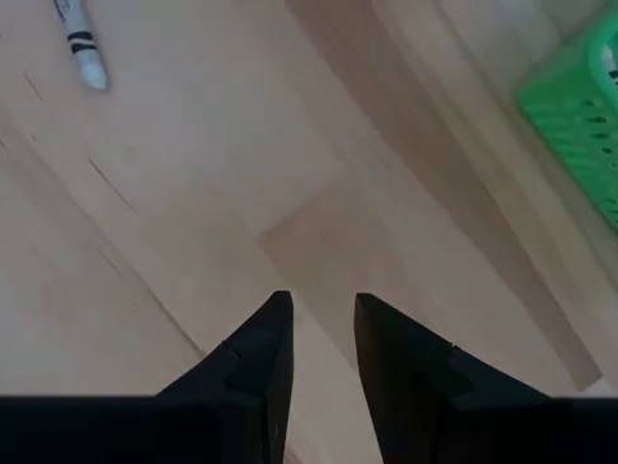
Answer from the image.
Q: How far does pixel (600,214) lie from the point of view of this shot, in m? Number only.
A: 0.194
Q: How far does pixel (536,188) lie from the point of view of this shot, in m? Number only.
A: 0.188
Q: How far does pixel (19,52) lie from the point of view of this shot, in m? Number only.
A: 0.150
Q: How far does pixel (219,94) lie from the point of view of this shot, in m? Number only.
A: 0.163
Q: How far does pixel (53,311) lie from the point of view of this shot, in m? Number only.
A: 0.163
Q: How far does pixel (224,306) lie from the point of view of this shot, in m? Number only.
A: 0.173
